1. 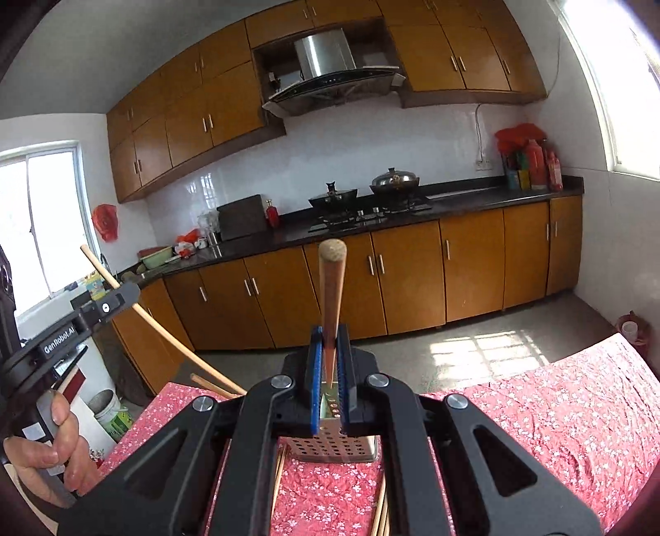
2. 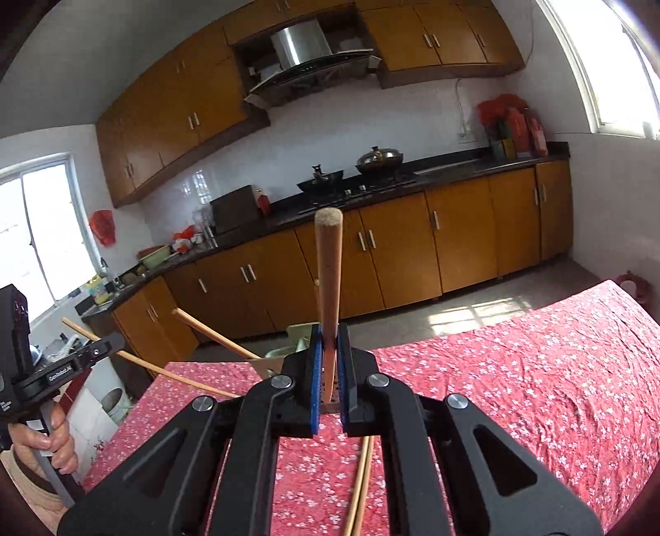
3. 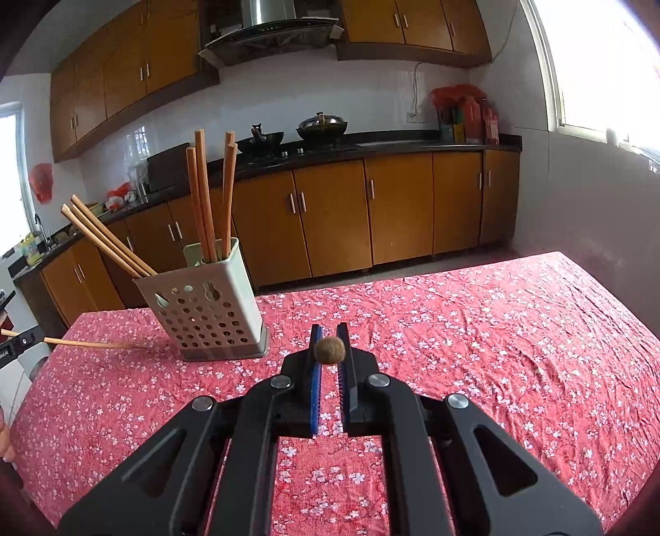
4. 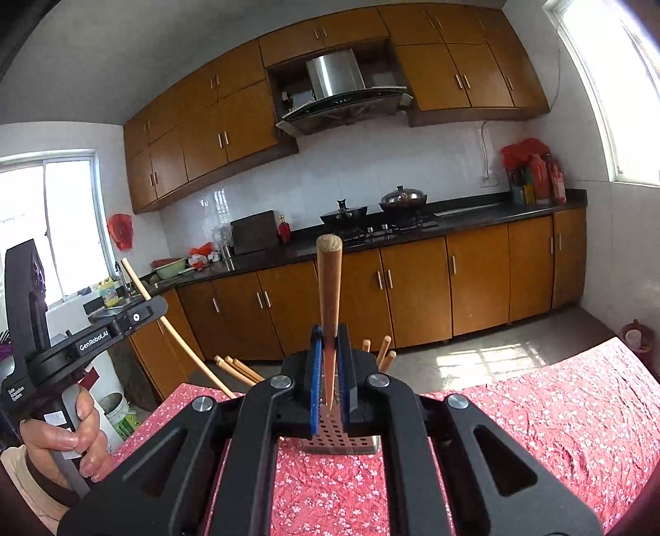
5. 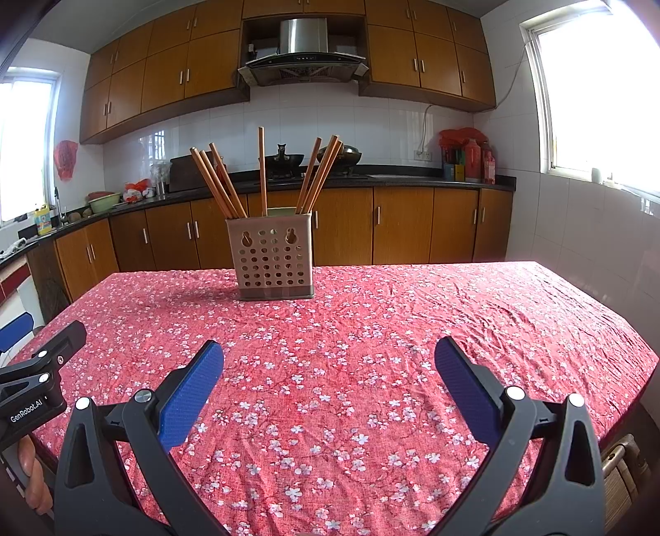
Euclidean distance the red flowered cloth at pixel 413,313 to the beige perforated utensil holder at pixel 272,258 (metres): 0.23
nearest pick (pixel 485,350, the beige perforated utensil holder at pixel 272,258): pixel 485,350
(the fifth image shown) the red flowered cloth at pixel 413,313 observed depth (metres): 0.37
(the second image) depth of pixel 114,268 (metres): 1.64
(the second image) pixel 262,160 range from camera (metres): 1.82
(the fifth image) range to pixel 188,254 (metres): 1.49
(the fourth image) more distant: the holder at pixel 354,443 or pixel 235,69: pixel 235,69
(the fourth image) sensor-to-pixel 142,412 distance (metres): 1.26
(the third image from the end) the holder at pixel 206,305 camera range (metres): 0.26
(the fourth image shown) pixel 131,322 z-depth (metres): 0.16
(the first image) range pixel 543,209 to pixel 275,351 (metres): 2.02
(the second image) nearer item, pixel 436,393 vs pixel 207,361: pixel 436,393
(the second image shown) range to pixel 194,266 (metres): 1.59
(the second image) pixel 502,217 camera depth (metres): 1.25
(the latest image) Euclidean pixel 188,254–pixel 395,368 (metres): 1.60
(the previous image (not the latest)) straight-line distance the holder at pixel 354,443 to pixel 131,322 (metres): 0.36
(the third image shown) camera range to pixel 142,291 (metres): 0.24
